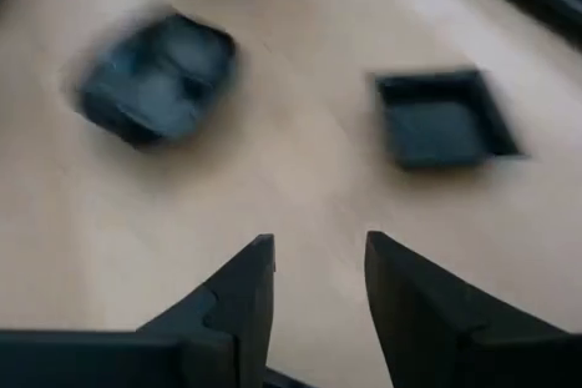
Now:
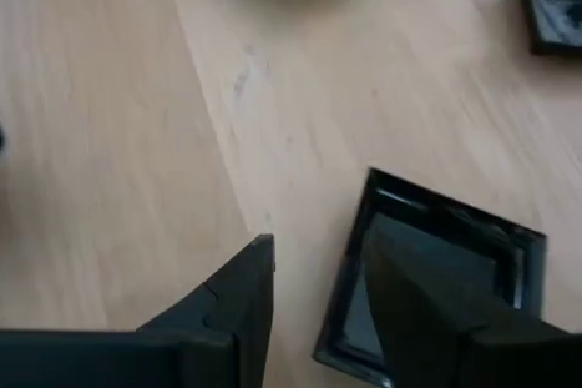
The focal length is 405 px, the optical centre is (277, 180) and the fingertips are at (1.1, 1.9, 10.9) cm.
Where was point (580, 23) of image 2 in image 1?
[447, 131]
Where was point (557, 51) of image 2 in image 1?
[426, 166]
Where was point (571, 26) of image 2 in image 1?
[439, 137]
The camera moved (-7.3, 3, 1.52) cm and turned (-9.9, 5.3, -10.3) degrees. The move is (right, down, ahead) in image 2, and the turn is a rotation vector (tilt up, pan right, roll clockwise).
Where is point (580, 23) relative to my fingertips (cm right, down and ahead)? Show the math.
Match in image 1: (447, 131)
Lens distortion: small
Corrected for the turn = (447, 131) rotated by (9.9, -5.3, 10.3) degrees = (421, 89)
Disparity in x = 421 - 580 = -159 px
Pixels from centre = 421 - 277 = 144 px
Depth = (focal length * move right - pixels from centre * move ahead) / disparity = (405 * (-7.3) - 144 * 1.52) / (-159) = (-2956.5 - 218.88) / (-159) = -3175.38 / (-159) = 20.0 cm
Right of the camera ≈ 15.2 cm
Down from the camera ≈ -7.9 cm
From the fingertips = (right, down, depth) - fingertips = (15.2, -7.9, 20.0) - (1.1, 1.9, 10.9) = (14.1, -9.8, 9.1) cm
Between the fingers? no
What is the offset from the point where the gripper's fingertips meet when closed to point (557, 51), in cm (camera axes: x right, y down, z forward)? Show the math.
Match in image 1: (426, 166)
Lens distortion: small
Corrected for the turn = (426, 166) rotated by (9.9, -5.3, 10.3) degrees = (393, 120)
Disparity in x = 393 - 557 = -164 px
Pixels from centre = 393 - 277 = 116 px
Depth = (focal length * move right - pixels from centre * move ahead) / disparity = (405 * (-7.3) - 116 * 1.52) / (-164) = (-2956.5 - 176.32) / (-164) = -3132.82 / (-164) = 19.1 cm
Right of the camera ≈ 13.4 cm
Down from the camera ≈ -6.1 cm
From the fingertips = (right, down, depth) - fingertips = (13.4, -6.1, 19.1) - (1.1, 1.9, 10.9) = (12.3, -8.0, 8.2) cm
Between the fingers? no
